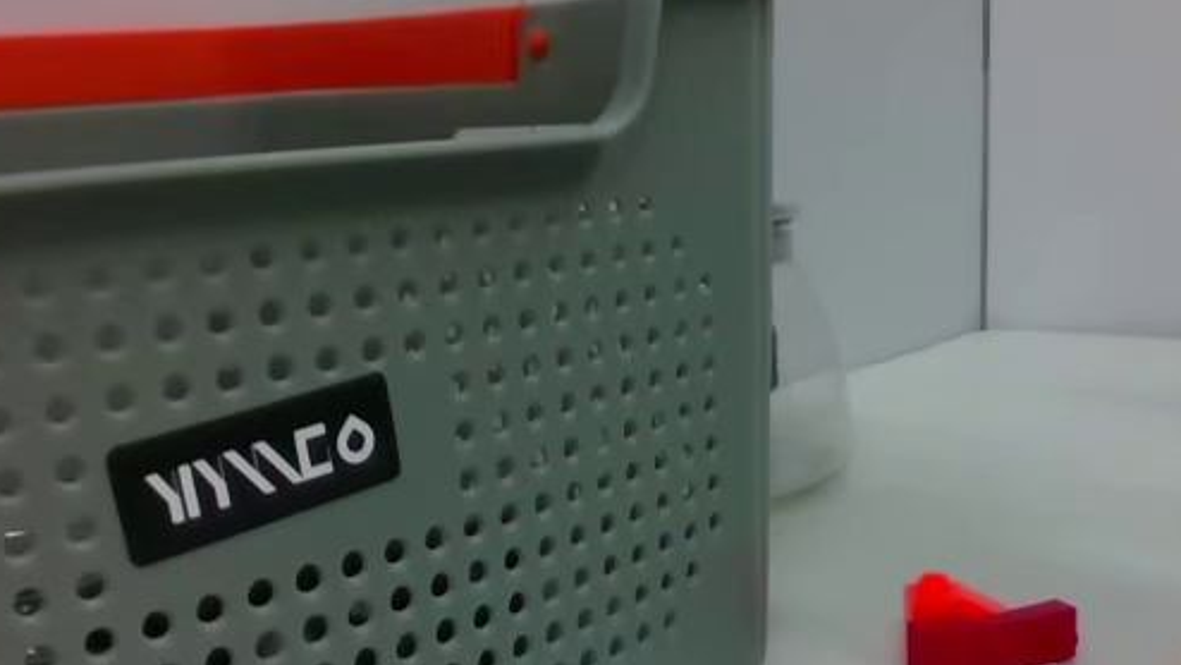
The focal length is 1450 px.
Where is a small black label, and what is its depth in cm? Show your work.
Location: (202, 484)
Edges: (119, 509), (392, 431)
Size in the image = sqrt((392 - 119)^2 + (509 - 431)^2) = 284 px
True size ≈ 5.6 cm
Depth = focal length * true size / size in the image = 1450 * 5.6 / 284 = 28.6 cm
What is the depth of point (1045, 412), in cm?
72.2
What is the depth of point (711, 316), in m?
0.359
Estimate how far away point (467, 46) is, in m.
0.478
